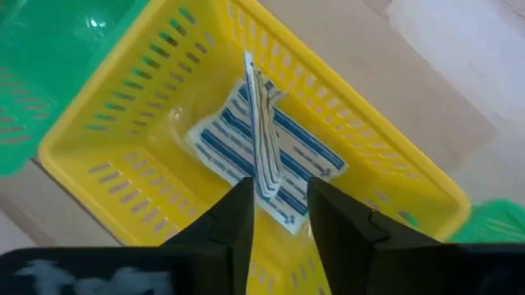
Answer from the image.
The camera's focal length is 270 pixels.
Query: Along the approach vector, what's the offset from the TCP to the blue-striped packet @ [264, 139]?
[A] 1.8 inches [B] 8.0 inches [C] 3.8 inches
Result: [A]
